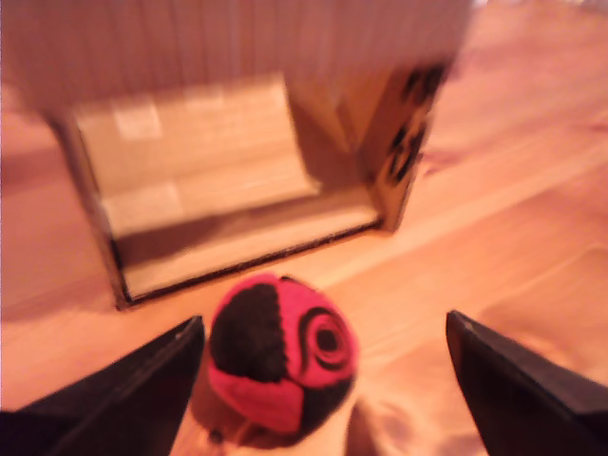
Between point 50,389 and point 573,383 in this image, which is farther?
point 50,389

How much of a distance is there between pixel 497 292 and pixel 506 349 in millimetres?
126

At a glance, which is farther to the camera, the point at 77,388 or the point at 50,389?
the point at 50,389

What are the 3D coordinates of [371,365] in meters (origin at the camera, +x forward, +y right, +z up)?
(0.182, 0.028, -0.057)

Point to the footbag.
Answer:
(283,351)

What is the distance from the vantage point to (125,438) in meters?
0.086

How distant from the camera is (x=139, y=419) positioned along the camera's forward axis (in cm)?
9.1

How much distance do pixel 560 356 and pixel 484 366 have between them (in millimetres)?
115

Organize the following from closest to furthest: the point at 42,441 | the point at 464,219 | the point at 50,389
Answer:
1. the point at 42,441
2. the point at 50,389
3. the point at 464,219

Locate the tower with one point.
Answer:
(228,170)

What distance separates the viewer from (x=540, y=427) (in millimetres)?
82

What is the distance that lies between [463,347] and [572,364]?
109 millimetres

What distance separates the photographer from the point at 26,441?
61mm

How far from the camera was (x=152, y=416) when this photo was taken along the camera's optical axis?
9.7 cm

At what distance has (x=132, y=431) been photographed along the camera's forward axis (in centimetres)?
8.9

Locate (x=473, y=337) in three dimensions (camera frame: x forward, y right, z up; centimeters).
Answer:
(10.8, 4.2, -2.7)

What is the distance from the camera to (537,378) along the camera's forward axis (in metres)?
0.086

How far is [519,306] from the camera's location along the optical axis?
8.28 inches
